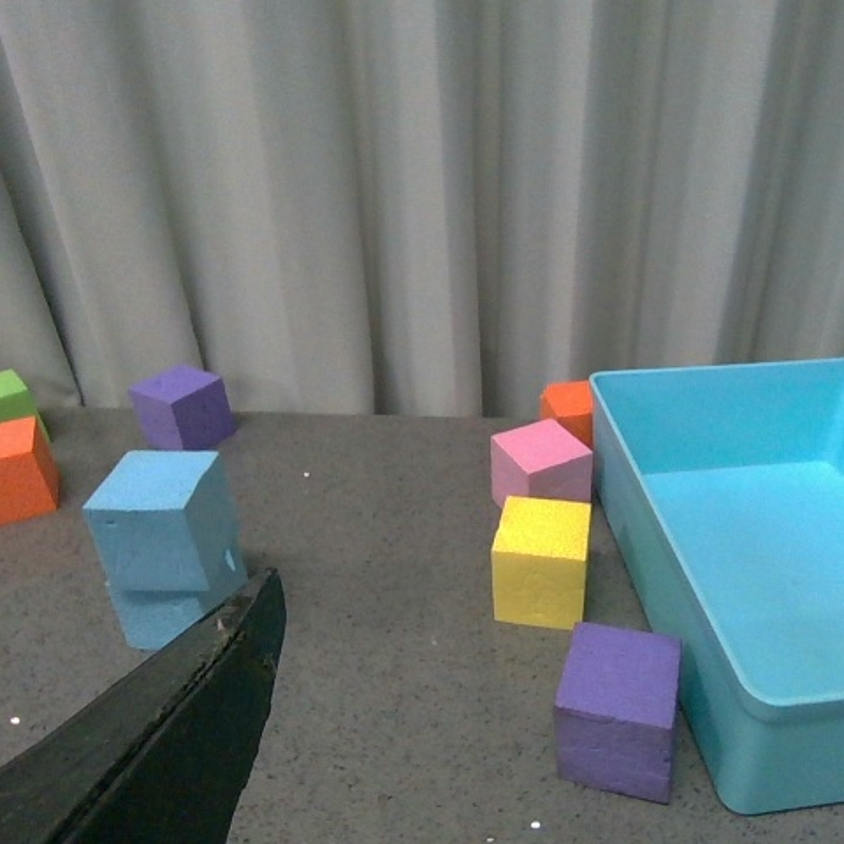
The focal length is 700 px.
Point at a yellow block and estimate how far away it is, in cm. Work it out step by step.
Position in the image: (540, 549)
Edge pixels: (534, 625), (543, 500)
Size in pixels = sqrt((543 - 534)**2 + (625 - 500)**2) = 125 px
Physical size ~ 8.2 cm
Depth = focal length * physical size / size in pixels = 700 * 8.2 / 125 = 45.9 cm
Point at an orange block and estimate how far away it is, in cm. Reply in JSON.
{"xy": [0, 473], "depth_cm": 54.4}
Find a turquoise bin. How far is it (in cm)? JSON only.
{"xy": [758, 484], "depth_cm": 60.6}
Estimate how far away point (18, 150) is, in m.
0.616
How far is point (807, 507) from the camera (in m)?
0.577
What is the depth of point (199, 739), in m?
0.076
